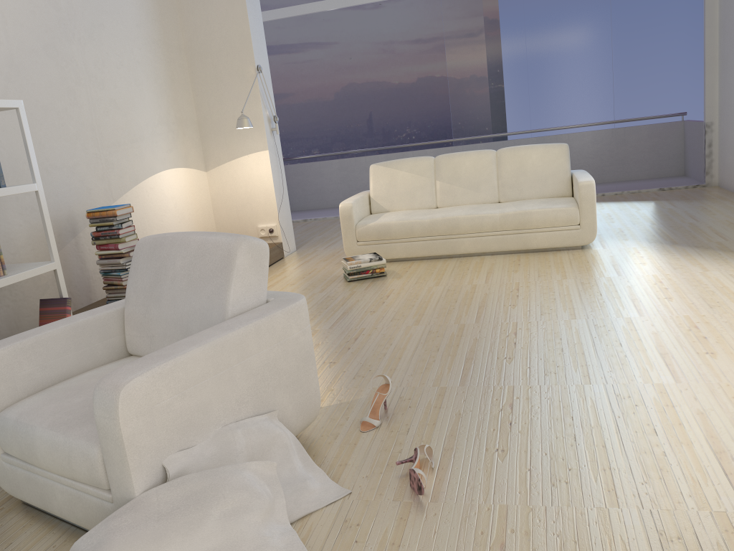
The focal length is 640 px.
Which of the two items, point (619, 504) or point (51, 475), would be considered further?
point (51, 475)

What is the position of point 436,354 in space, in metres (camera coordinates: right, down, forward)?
(0.36, 0.41, 3.29)

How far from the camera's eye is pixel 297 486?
207cm

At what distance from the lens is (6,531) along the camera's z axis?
2138 mm

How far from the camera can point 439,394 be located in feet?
9.18

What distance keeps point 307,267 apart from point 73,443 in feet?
13.1

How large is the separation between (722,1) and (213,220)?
20.0 feet

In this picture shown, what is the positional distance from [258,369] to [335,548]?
65 centimetres

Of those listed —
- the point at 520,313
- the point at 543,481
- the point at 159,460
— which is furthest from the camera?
the point at 520,313

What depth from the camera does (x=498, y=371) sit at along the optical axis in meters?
2.96

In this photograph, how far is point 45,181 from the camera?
433cm

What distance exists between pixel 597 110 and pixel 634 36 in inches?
36.3

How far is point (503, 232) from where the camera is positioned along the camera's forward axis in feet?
17.5

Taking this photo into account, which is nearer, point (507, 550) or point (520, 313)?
point (507, 550)

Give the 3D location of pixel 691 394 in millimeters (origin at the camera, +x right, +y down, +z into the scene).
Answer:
(1279, 471, 2507)

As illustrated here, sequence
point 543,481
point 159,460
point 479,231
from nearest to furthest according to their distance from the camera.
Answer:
1. point 159,460
2. point 543,481
3. point 479,231

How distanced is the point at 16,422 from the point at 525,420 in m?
1.82

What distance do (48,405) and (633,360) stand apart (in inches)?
95.1

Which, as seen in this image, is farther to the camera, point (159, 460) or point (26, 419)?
point (26, 419)

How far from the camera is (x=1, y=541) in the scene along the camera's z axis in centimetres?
209

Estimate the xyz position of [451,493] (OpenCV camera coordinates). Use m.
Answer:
(0.27, 0.70, 2.05)

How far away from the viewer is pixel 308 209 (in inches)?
402

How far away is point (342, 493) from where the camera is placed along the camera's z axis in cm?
211
